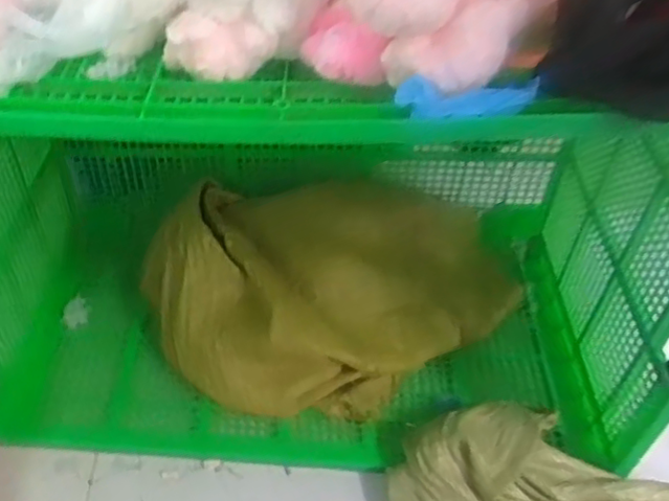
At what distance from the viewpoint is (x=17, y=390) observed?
1113 millimetres

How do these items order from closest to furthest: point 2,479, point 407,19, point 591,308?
point 407,19 < point 2,479 < point 591,308

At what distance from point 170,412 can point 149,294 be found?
0.227m

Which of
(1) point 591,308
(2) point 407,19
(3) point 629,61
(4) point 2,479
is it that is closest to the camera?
(2) point 407,19

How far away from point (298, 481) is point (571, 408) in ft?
1.544

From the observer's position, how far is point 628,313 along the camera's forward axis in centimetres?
111.7

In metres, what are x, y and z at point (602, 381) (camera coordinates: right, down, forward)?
(0.409, 0.208, 1.141)

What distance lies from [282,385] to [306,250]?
289 mm

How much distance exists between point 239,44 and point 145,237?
31.48 inches

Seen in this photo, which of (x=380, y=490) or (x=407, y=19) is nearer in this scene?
(x=407, y=19)

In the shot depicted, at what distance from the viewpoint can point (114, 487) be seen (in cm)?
105.8

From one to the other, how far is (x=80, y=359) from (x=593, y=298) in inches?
36.07

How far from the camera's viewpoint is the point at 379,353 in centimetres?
116.2

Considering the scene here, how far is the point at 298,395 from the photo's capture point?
113.7 cm

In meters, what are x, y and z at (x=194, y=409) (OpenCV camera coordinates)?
(-0.249, 0.282, 1.170)

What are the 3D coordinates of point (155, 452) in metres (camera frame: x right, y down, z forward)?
(-0.308, 0.348, 1.121)

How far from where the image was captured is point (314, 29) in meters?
0.735

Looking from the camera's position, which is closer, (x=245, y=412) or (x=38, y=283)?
(x=245, y=412)

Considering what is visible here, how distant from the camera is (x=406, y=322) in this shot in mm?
1222

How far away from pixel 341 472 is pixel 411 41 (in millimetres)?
709

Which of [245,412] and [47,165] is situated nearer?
[245,412]

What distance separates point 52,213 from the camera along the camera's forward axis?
1.342 metres

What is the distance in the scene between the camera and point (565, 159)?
1.371 metres
